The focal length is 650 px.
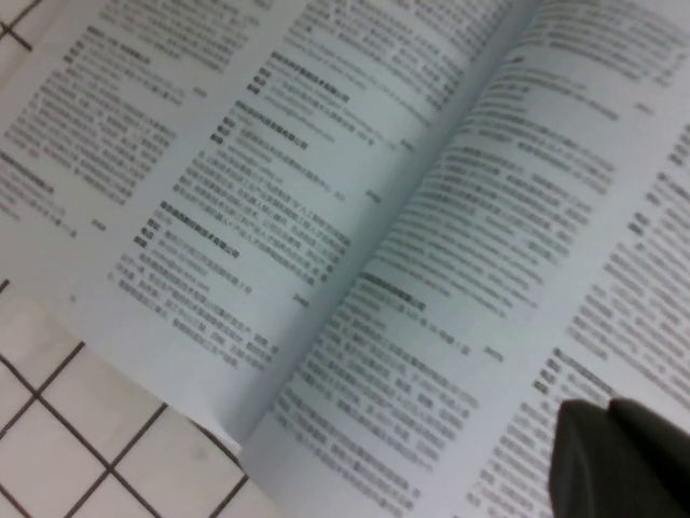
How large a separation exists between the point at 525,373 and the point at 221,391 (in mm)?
125

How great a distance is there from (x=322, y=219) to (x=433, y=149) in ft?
0.19

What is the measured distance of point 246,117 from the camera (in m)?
0.29

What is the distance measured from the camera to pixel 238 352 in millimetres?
278

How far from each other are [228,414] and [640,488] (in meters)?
0.21

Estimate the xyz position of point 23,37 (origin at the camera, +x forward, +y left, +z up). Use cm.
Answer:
(31.3, 15.2, 11.2)

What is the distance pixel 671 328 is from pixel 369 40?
177 mm

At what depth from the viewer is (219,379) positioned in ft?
0.91

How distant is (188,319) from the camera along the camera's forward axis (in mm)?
280

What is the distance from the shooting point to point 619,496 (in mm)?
84

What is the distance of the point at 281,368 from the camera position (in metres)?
0.28

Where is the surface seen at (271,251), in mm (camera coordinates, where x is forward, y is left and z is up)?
(284, 31, 9)

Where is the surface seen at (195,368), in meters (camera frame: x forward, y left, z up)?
(0.277, 0.062, -0.040)

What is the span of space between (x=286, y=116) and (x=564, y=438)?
0.706ft

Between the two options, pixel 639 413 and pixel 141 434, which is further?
pixel 141 434

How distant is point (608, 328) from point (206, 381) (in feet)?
0.54

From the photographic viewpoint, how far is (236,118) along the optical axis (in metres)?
0.29

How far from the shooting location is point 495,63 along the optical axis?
0.29m

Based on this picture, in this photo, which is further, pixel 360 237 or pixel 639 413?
pixel 360 237

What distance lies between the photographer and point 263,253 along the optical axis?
28.4 centimetres

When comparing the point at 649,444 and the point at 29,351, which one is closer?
the point at 649,444
